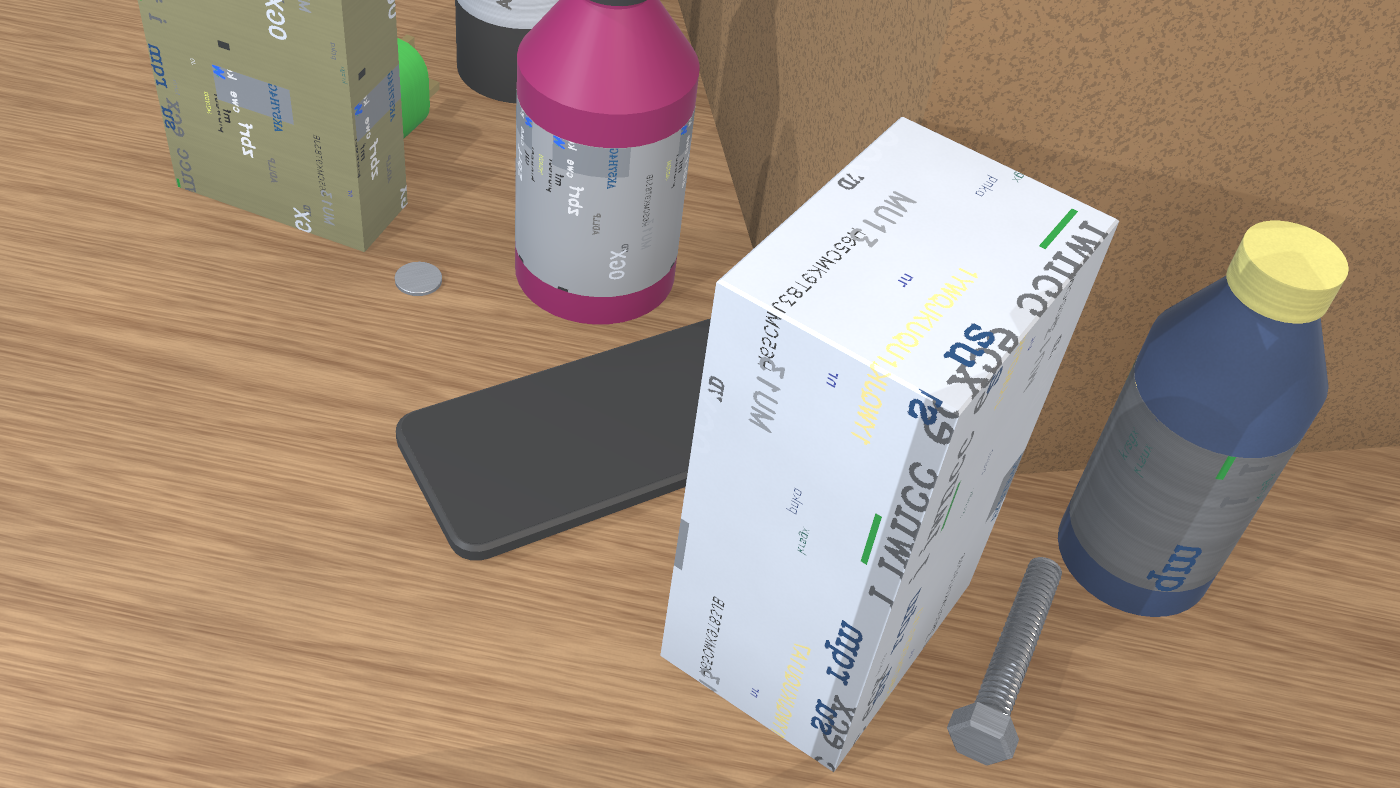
What's the z-distance of the box at pixel column 867, row 426 from the camera (cm)? No need to be exact. Answer in JSON. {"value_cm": 33}
Camera-wise, the bolt at pixel column 1006, row 671 or pixel column 55, row 194, which is closer? Answer in JSON. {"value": "bolt at pixel column 1006, row 671"}
Judging from the image, how far is the coin at pixel column 418, row 278 from the box at pixel column 867, row 426 (cm)? No need to be exact. Answer in JSON. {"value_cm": 28}
does the coin at pixel column 418, row 278 exceed 40 centimetres in distance from the camera
Answer in JSON. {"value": true}
For the phone at pixel column 559, row 443 and pixel column 503, row 82, whose distance to the camera is larger? Answer in JSON. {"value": "pixel column 503, row 82"}
